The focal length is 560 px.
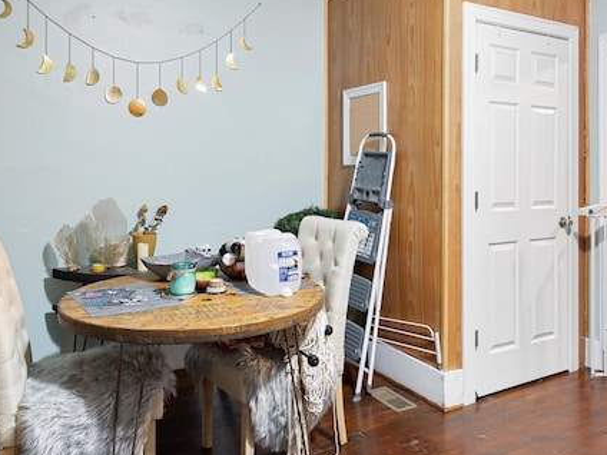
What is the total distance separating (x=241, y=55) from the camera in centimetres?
341

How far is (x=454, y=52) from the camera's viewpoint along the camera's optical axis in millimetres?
2749

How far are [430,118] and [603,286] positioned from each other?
4.90ft

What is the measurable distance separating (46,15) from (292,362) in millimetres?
2217

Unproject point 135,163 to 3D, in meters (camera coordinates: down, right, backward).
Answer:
(-0.37, -0.95, -3.20)

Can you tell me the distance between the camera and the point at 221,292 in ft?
7.13

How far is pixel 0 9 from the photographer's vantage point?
2.84 metres

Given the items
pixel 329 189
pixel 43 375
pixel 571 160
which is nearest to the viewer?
pixel 43 375

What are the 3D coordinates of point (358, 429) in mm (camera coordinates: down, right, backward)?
(941, 261, -2633)

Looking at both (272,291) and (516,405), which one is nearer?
(272,291)

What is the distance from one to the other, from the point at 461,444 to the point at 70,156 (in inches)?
95.9

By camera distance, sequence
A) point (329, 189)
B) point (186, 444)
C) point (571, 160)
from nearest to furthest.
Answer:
1. point (186, 444)
2. point (571, 160)
3. point (329, 189)

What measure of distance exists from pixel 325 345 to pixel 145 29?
6.84 feet

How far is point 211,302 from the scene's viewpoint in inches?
79.9

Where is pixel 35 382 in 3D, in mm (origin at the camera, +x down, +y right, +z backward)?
(522, -904, -1970)

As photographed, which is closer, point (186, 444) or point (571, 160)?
point (186, 444)

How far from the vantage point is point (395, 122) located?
10.3 ft

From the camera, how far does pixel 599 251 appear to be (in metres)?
3.26

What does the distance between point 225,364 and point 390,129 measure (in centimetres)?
165

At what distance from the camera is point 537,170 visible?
308 centimetres

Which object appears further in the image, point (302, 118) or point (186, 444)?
point (302, 118)

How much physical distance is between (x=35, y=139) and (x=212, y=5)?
50.2 inches

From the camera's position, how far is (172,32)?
127 inches
